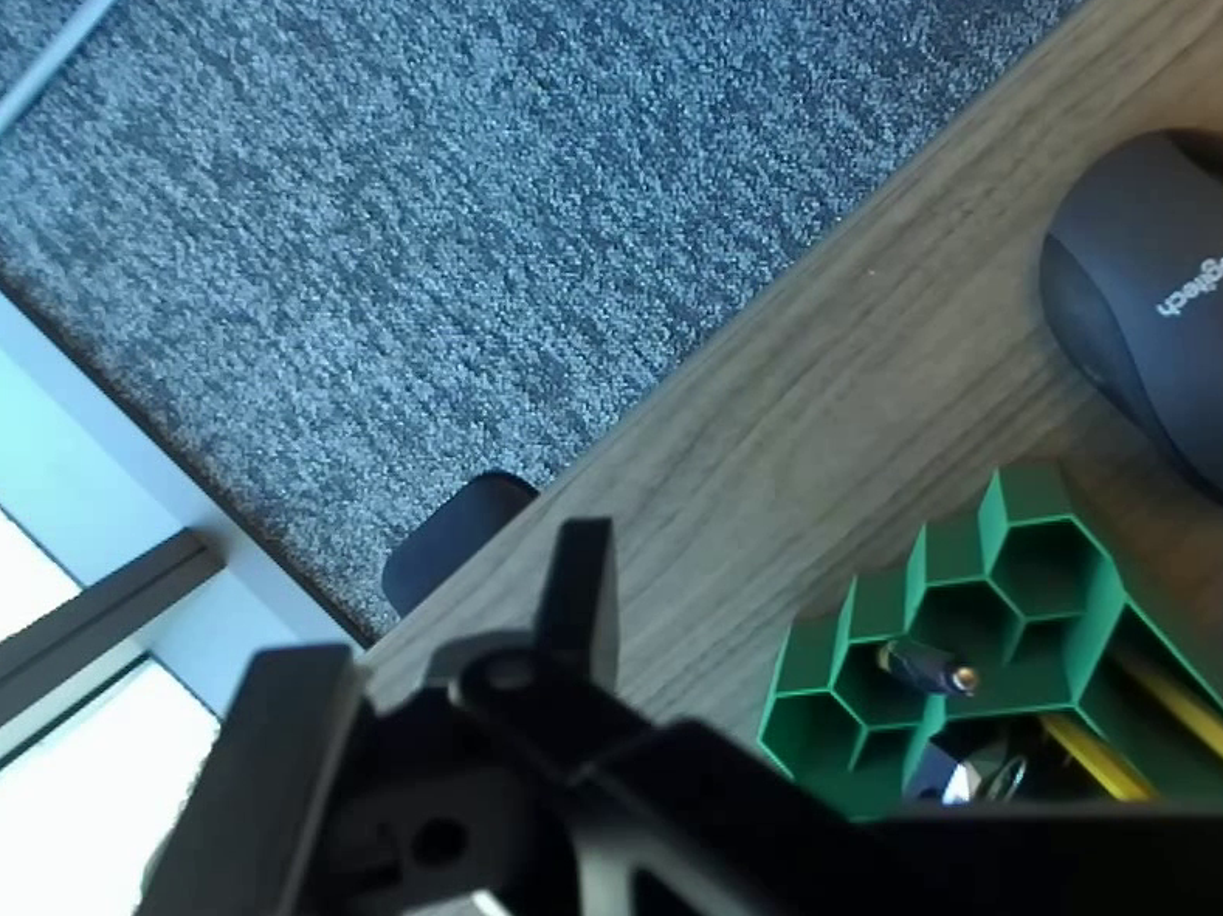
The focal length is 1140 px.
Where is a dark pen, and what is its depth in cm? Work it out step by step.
Position in the image: (927, 667)
Endpoints: (878, 651), (975, 687)
Apparent size = sqrt((975 - 878)^2 + (687 - 651)^2) = 103 px
True size ≈ 2.5 cm
Distance from the camera = focal length * true size / apparent size = 1140 * 2.5 / 103 = 27.7 cm
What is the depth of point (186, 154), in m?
1.12
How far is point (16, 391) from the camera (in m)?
1.18
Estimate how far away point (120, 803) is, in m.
1.18
